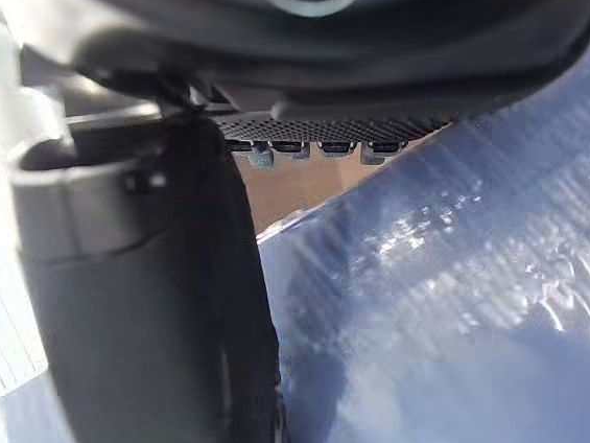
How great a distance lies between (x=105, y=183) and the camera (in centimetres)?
4.5

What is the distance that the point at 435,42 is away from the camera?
5.1 centimetres

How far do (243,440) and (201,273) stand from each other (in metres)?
0.045

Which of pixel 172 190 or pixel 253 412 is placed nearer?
pixel 172 190

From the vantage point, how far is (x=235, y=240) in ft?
0.216

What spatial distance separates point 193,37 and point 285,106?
0.065 ft

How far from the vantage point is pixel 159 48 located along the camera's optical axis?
0.134 feet

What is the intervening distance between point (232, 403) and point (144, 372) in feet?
0.066

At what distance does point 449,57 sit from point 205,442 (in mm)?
84

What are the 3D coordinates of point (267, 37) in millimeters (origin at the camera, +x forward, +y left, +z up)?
(41, 4, 24)

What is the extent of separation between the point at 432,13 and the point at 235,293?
0.061 m

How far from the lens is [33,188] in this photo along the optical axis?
0.044 m

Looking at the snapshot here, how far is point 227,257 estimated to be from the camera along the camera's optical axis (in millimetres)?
63

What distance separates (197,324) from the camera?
0.185 ft

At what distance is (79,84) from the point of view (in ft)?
0.144

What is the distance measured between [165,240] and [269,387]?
6.5 centimetres

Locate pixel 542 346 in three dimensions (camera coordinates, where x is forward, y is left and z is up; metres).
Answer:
(0.137, -0.109, -0.055)

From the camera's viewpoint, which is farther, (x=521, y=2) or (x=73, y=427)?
(x=73, y=427)

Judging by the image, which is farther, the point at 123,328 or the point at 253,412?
the point at 253,412

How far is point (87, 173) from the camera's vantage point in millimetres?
44

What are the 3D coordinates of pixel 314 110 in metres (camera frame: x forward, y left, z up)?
(0.061, -0.004, 0.022)
